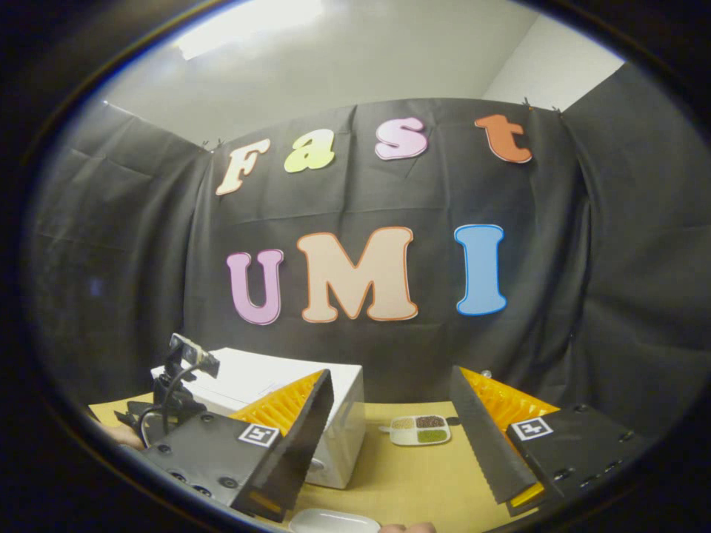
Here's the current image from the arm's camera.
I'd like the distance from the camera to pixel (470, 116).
693mm.
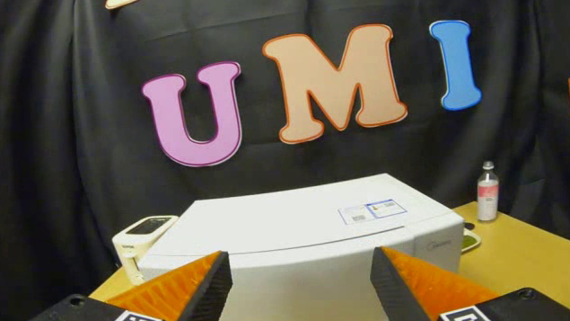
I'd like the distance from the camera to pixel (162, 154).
775mm.
